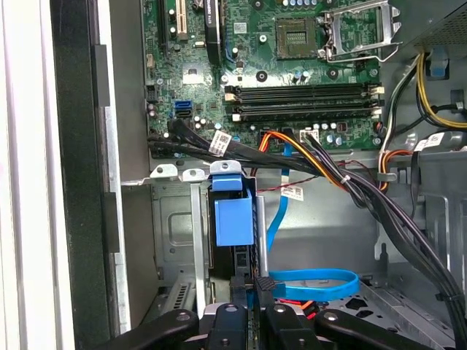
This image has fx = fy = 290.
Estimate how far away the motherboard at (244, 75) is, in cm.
30.5
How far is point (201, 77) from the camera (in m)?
0.301
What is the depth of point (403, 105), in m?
0.315
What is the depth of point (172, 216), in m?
0.318
